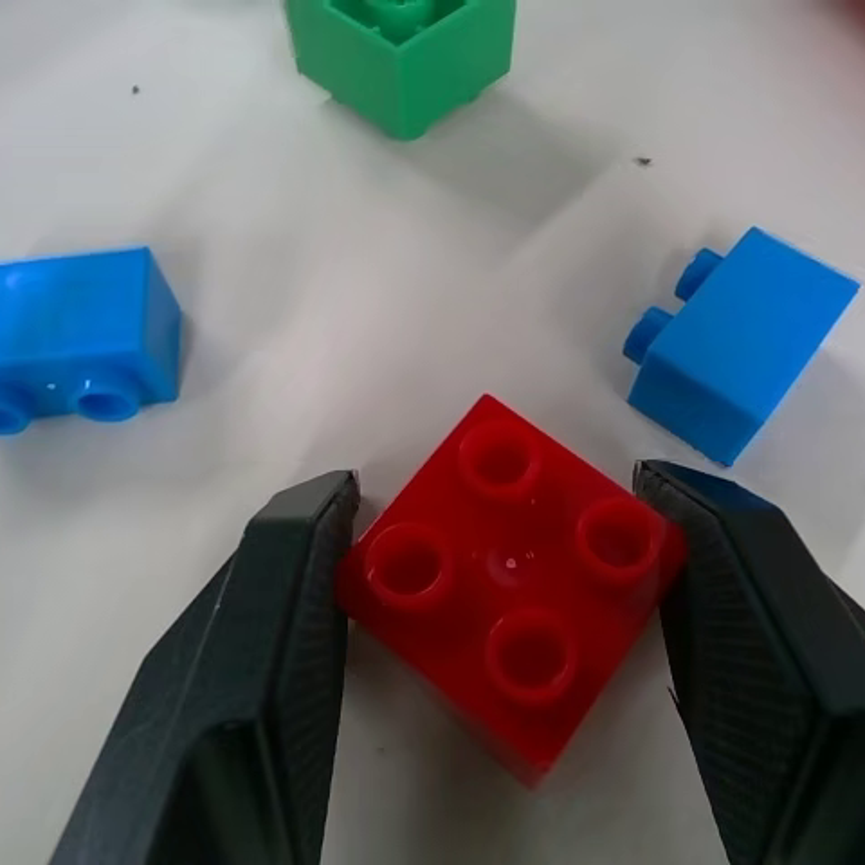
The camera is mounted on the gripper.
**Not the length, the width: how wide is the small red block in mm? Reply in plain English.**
32 millimetres wide.

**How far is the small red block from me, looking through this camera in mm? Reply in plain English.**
The depth is 82 millimetres.

